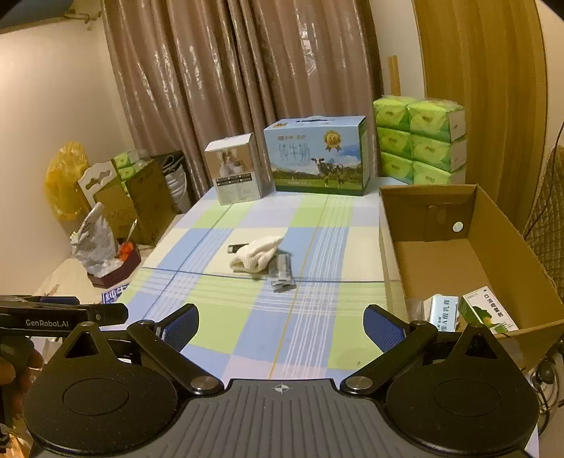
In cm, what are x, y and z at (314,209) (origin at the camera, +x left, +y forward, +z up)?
(-8.7, 69.6, 9.1)

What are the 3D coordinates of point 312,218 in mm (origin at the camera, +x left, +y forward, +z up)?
(-77, 664, 65)

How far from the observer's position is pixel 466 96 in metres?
0.552

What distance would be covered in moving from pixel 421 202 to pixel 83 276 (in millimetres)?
1558

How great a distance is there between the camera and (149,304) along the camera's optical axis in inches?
20.02

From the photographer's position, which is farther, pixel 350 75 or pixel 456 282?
pixel 350 75

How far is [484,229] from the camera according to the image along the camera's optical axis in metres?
0.396

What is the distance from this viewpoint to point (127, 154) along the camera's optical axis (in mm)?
1338

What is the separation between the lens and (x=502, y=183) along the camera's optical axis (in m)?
0.671

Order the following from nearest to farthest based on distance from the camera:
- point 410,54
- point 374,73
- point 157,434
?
point 157,434, point 410,54, point 374,73

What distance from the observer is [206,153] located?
715 millimetres

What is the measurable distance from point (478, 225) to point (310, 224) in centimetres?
39.3

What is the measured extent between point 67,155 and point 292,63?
4.890 feet

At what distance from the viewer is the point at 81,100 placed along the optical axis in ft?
4.254

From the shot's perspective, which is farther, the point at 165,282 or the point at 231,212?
the point at 231,212

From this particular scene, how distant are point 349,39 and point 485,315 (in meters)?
1.531

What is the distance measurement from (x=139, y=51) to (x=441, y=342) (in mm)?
2200

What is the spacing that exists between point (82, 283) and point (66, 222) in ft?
1.886

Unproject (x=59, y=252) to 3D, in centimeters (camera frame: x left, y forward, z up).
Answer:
(151.6, 131.9, -5.6)

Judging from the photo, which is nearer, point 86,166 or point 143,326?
point 143,326

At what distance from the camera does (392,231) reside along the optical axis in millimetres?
511

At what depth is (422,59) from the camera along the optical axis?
0.537 metres

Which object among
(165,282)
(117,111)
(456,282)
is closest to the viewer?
(456,282)
